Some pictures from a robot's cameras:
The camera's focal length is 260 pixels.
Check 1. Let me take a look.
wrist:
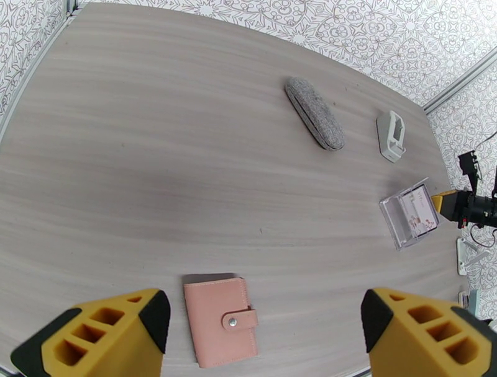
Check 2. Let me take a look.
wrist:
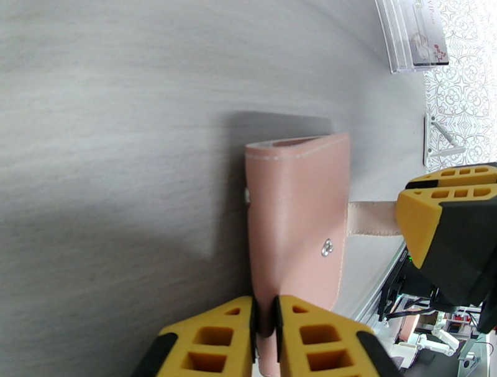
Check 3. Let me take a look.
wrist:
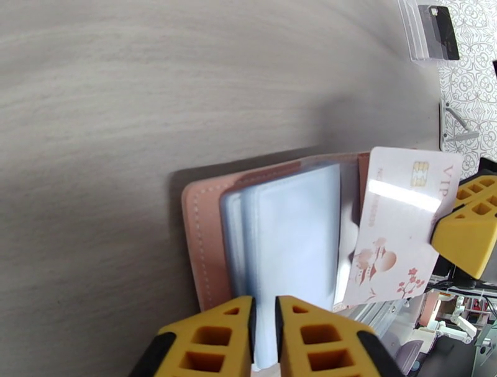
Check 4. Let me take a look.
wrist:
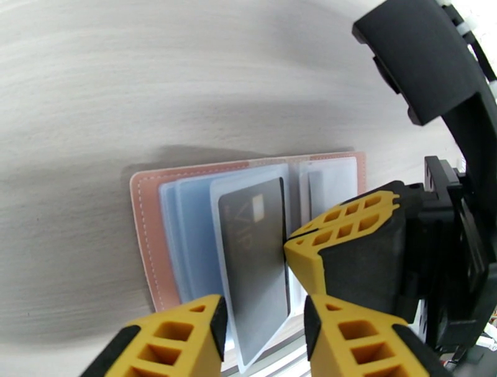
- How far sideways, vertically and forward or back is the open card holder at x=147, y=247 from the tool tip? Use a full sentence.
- To bring the fingertips to the open card holder at x=147, y=247, the gripper must move 50 millimetres to the left, 11 millimetres up and 22 millimetres forward.
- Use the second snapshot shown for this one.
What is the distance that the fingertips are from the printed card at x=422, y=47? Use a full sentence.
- The straight-line distance between the gripper tips and the printed card at x=422, y=47 is 310 millimetres.
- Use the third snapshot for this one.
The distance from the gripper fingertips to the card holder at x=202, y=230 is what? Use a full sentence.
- From the end effector fingertips to the card holder at x=202, y=230 it is 39 millimetres.
